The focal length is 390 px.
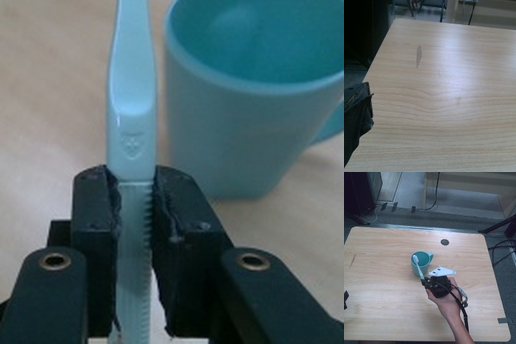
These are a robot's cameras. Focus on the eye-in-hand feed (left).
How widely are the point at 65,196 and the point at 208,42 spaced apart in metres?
0.12

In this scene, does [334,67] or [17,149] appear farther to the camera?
[17,149]

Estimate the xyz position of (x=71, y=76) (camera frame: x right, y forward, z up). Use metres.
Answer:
(-0.078, 0.300, 0.075)

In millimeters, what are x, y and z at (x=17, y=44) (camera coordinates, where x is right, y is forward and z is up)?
(-132, 321, 110)

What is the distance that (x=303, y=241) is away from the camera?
23.4cm

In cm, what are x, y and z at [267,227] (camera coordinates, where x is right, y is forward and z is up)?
(5.3, 23.7, -3.2)

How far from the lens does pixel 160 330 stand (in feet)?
0.66

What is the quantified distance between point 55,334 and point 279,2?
0.678 feet

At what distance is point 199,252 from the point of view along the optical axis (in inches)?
3.01

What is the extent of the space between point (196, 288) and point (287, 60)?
0.18 m

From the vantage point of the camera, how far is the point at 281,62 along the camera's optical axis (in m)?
0.23

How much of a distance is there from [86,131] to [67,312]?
0.737ft

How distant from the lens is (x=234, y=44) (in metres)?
0.23

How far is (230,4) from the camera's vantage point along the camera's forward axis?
21.5 cm

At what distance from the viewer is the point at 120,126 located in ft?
0.29

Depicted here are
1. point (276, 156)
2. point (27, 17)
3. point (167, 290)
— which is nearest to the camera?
point (167, 290)

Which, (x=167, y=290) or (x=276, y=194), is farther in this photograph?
(x=276, y=194)

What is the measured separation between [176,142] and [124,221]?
0.13 m

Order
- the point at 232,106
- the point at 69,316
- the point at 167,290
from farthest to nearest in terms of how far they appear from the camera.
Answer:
the point at 232,106
the point at 167,290
the point at 69,316

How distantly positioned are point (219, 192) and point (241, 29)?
91mm

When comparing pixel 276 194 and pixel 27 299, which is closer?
pixel 27 299

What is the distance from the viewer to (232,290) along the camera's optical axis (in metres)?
0.07

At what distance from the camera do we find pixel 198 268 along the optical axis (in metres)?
0.08
